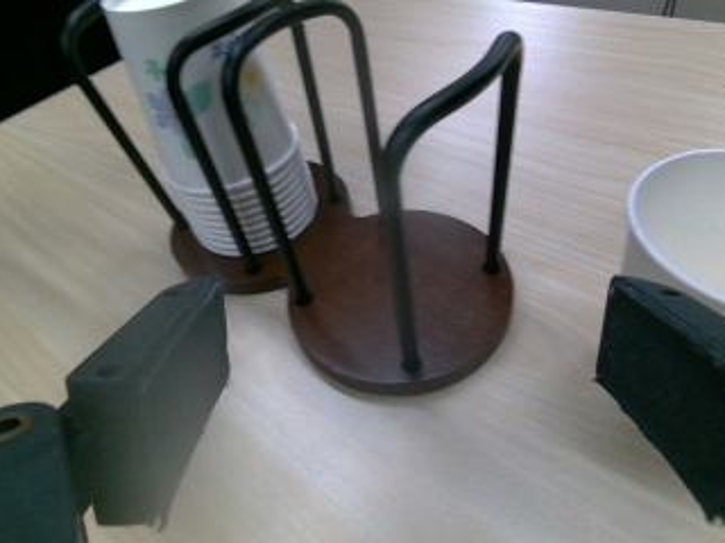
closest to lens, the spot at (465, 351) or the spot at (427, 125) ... the spot at (427, 125)
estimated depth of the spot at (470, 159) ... 31 cm
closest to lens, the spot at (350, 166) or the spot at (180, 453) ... the spot at (180, 453)
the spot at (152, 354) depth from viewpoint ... 7 cm
